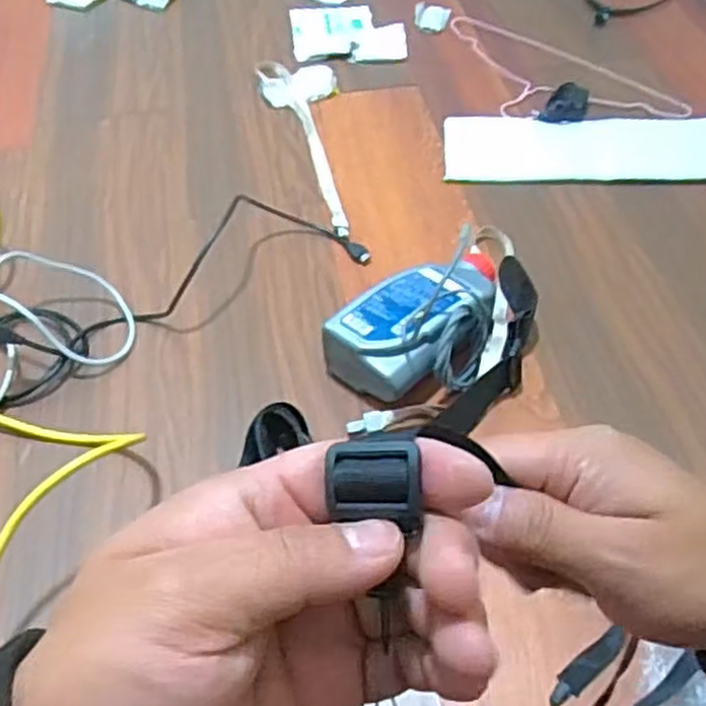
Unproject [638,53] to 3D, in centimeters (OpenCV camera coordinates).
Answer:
(46.1, -48.4, 127.9)

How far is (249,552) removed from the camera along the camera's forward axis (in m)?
0.185

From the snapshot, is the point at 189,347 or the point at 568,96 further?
the point at 568,96

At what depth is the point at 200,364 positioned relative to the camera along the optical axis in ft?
2.811

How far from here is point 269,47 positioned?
4.207 ft

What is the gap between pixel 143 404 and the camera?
825 millimetres

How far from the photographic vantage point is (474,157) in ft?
3.529

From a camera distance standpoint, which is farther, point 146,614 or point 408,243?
point 408,243

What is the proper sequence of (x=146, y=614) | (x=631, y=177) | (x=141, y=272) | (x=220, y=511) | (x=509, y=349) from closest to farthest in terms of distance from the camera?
(x=146, y=614) → (x=220, y=511) → (x=509, y=349) → (x=141, y=272) → (x=631, y=177)

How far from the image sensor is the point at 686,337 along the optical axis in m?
0.854

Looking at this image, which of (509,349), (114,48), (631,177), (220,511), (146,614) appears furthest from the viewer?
(114,48)

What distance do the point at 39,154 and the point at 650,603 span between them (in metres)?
1.044

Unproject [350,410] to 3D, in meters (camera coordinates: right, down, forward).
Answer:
(-0.003, 0.059, 0.803)

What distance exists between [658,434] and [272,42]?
901 millimetres

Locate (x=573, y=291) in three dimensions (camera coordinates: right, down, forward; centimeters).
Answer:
(25.7, -7.1, 91.4)

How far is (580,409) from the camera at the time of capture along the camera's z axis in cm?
78.7

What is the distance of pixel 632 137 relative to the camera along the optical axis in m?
1.085

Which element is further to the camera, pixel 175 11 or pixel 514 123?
pixel 175 11

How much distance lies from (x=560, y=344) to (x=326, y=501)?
68.8 centimetres

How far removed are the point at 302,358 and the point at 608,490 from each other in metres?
0.619

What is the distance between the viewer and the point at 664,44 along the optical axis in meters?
1.337

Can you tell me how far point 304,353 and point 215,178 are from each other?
1.103 feet

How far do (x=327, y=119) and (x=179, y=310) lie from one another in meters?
0.416
